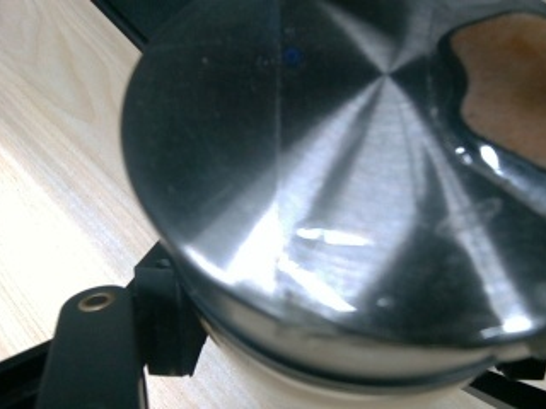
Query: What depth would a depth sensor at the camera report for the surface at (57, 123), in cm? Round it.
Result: 23 centimetres.
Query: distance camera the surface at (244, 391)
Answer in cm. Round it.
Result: 18 centimetres.
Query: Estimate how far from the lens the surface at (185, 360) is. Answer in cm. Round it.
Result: 8 centimetres.
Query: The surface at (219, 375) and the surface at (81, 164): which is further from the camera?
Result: The surface at (81, 164).
